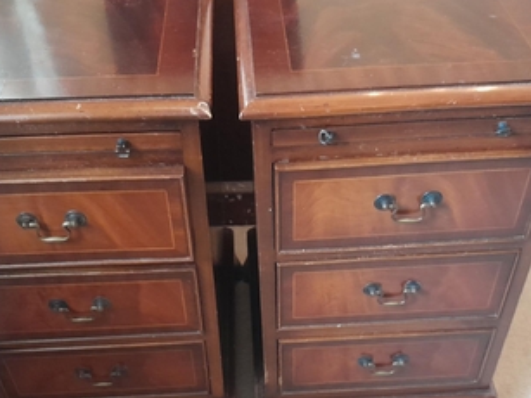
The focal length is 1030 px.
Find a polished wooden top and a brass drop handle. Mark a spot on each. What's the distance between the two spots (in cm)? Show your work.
Polished wooden top: at (395, 40), depth ≈ 143.1 cm
Brass drop handle: at (422, 206), depth ≈ 147.7 cm
Difference across the image ≈ 23.1 cm
Depth difference = 147.7 − 143.1 = 4.6 cm
Total distance = √(difference across the image² + depth difference²) = √(23.1² + 4.6²) = 23.6 cm
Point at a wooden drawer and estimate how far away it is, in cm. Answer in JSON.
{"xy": [35, 153], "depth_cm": 140.3}
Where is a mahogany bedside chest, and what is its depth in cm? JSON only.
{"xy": [395, 180], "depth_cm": 145.0}
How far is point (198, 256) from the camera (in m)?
1.540
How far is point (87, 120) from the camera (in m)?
1.363
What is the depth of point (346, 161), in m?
1.424
